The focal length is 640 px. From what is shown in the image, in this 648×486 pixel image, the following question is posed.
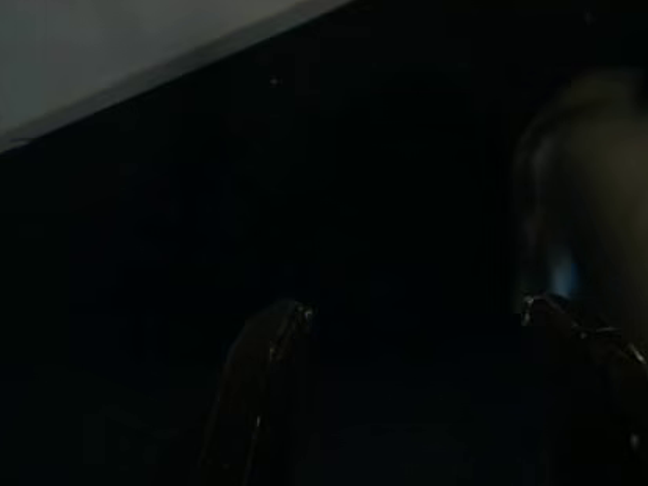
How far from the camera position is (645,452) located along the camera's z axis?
68 mm

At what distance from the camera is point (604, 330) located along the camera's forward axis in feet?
0.282

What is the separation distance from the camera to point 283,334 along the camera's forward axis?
0.299 ft

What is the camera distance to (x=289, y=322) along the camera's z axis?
0.305 ft

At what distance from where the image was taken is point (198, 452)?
0.237 feet

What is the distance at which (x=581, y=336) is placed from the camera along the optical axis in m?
0.085

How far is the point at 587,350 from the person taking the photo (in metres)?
0.082

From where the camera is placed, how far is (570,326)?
8.9cm

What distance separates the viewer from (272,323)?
93mm
